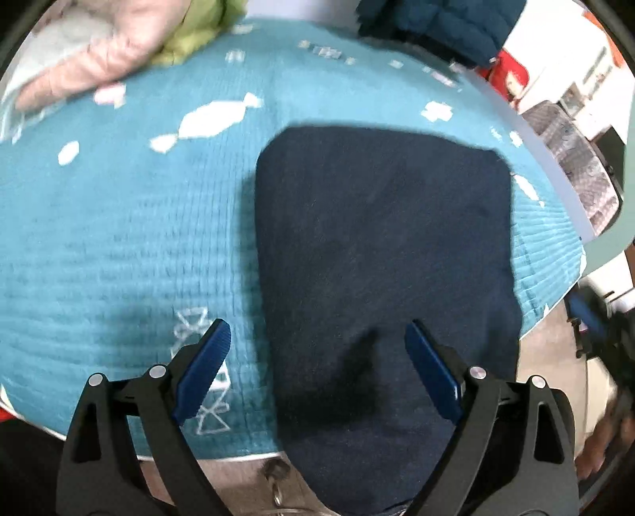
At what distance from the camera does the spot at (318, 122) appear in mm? 302 mm
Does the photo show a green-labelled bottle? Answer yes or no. no
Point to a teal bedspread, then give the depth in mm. (119, 246), 168 mm
